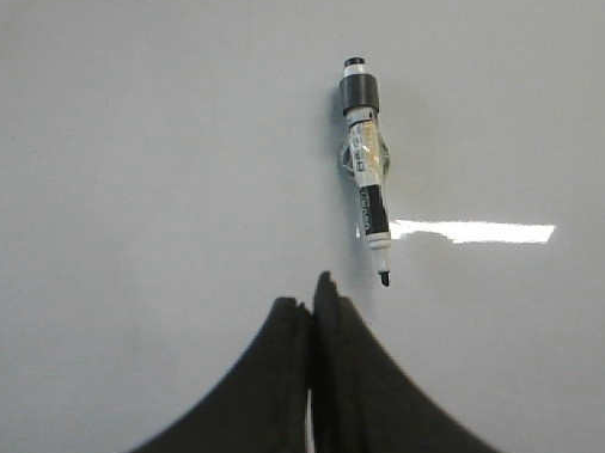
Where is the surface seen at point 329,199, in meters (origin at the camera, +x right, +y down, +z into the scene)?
(0.017, -0.017, 0.367)

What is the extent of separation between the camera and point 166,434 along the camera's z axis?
72 mm

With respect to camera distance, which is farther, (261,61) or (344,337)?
(261,61)

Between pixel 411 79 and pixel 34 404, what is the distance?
30.6 cm

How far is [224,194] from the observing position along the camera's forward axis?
0.369 meters

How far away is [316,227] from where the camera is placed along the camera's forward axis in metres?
0.366

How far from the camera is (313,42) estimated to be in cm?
37.8

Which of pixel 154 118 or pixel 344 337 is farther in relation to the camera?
pixel 154 118

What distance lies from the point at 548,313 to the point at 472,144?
0.114m

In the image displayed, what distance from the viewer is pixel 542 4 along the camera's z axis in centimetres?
37.6

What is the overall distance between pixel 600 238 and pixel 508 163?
72 mm

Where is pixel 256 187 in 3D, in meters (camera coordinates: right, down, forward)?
(-0.029, -0.025, 0.369)

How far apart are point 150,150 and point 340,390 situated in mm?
315

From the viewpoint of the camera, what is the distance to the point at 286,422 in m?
0.075

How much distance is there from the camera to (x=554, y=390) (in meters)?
0.354

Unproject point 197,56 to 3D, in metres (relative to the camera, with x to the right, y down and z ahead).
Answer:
(-0.068, -0.110, 0.379)

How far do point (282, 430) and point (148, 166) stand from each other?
0.321 m

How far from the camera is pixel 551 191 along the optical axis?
0.363m

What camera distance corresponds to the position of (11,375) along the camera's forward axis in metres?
0.363

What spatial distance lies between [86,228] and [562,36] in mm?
326

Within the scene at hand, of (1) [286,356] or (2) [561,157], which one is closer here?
(1) [286,356]
